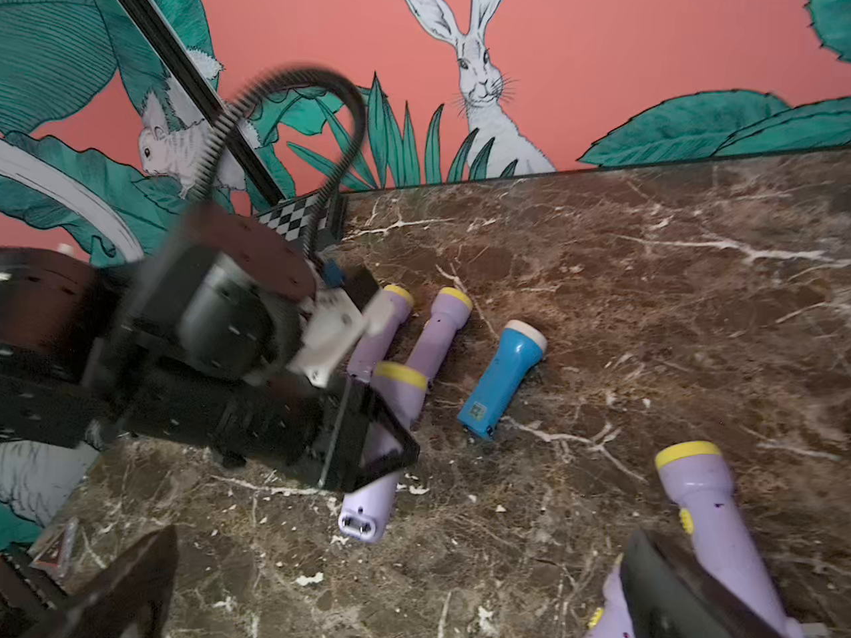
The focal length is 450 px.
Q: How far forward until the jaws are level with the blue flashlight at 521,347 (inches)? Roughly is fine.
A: About 13 in, forward only.
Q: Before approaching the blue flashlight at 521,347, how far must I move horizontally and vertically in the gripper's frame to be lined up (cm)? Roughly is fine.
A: To line the gripper up with the blue flashlight at 521,347 in its own frame, it should move 12 cm right and 16 cm down.
